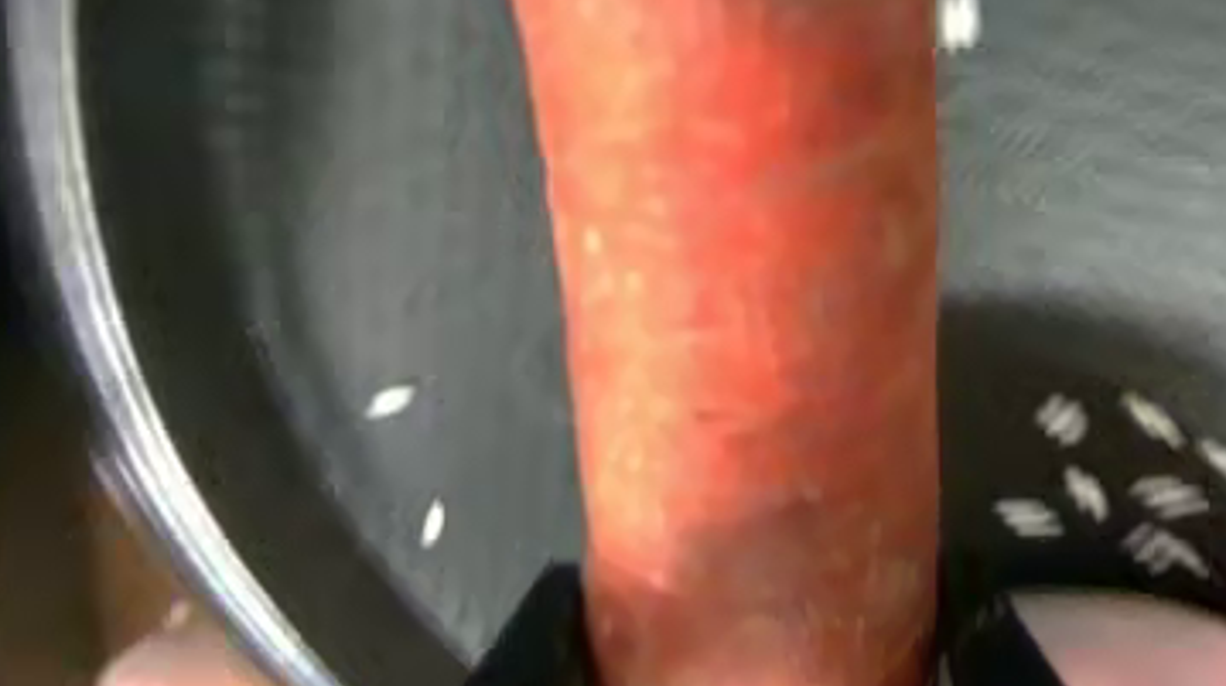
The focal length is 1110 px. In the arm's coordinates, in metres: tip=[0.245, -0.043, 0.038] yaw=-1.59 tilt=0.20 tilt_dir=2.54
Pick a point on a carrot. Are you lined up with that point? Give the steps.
Carrot: at (718, 124)
Where the gripper would land: (815, 262)
Offset right in the image ≈ -0.003 m
Offset up in the image ≈ 0.050 m
Image right, in the arm's axes = (cos(yaw), sin(yaw)) = (cos(-1.59), sin(-1.59)) = (-0.019, -1.000)
Image up, in the arm's axes = (-sin(yaw), cos(yaw)) = (1.000, -0.019)
Move = offset right · image right + offset up · image up = -0.003 · (-0.019, -1.000) + 0.050 · (1.000, -0.019) = (0.050, 0.002) m
Target = tip + move = (0.245, -0.043) + (0.050, 0.002) = (0.295, -0.041) m
Distance to move = √(0.050² + 0.002²) = 0.050 m
Lined up (within 0.02 m)? 0.050 ≥ 0.02, so no
